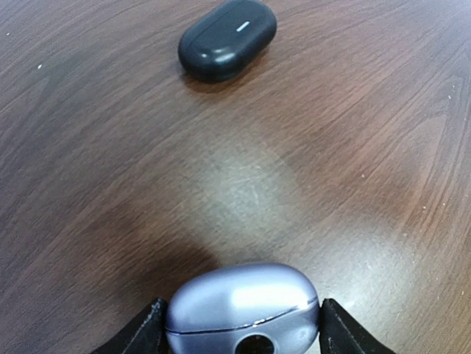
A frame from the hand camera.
**Question:** am i left of the black charging case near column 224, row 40
Write 1 for yes and 0 for no.
**Answer:** 0

**Question:** Along the direction of approach, how far does the black charging case lie ahead of the tips, in mm? Roughly is fine. Number only.
**Answer:** 66

